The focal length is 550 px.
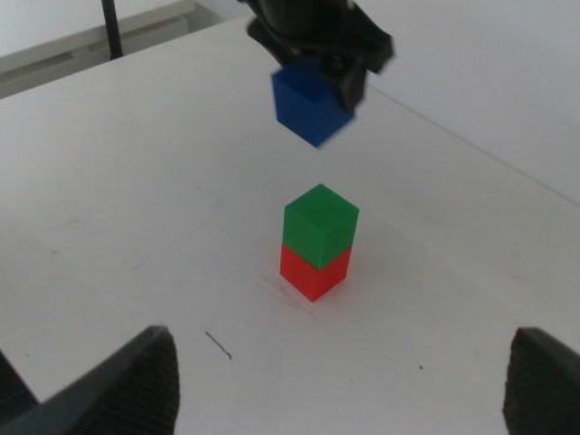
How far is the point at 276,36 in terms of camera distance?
15.32 inches

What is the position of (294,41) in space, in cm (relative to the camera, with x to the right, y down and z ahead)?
(0.3, -12.2, 38.1)

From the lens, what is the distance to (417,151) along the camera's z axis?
0.74 metres

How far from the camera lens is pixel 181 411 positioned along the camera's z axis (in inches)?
18.79

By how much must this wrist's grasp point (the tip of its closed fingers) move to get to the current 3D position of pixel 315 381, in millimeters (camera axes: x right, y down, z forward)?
(11, 119, 384)

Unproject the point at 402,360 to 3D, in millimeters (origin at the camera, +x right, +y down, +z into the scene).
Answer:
(108, 137, 521)

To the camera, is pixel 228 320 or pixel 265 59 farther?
pixel 265 59

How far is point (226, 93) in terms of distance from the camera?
799 mm

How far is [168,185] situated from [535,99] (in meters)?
0.46

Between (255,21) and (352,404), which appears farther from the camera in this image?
(352,404)

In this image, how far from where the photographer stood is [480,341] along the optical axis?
1.772ft

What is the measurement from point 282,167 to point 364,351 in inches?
10.64

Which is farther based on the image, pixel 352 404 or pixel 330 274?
pixel 330 274

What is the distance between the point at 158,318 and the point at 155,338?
0.45 metres

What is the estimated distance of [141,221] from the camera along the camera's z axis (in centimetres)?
62.3

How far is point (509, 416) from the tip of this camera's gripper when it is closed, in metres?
0.04

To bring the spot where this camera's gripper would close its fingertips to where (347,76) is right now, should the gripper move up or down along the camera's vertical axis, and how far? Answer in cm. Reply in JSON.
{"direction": "up", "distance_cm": 13.3}

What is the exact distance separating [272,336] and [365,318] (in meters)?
0.10

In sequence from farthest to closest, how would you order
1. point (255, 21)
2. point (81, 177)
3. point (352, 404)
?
point (81, 177) > point (352, 404) > point (255, 21)

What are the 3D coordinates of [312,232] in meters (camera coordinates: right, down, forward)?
(0.020, 0.014, 0.494)

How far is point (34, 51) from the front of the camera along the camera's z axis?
0.83m

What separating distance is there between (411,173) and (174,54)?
418 mm

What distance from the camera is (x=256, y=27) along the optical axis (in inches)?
16.21

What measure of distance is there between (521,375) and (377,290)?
18.52 inches

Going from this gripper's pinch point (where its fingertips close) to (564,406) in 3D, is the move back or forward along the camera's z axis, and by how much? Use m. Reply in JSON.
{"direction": "back", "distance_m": 0.025}

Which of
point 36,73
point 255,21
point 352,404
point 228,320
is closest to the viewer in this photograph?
point 255,21

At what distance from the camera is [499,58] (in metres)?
0.67
